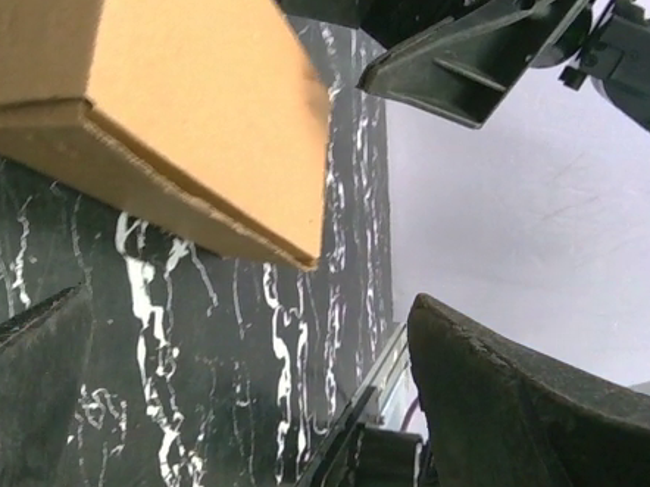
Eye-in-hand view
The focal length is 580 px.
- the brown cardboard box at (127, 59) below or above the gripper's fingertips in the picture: Above.
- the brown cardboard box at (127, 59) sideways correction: Left: 0.030m.
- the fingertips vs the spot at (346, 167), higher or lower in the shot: Lower.
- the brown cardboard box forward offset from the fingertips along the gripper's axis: 0.046m.
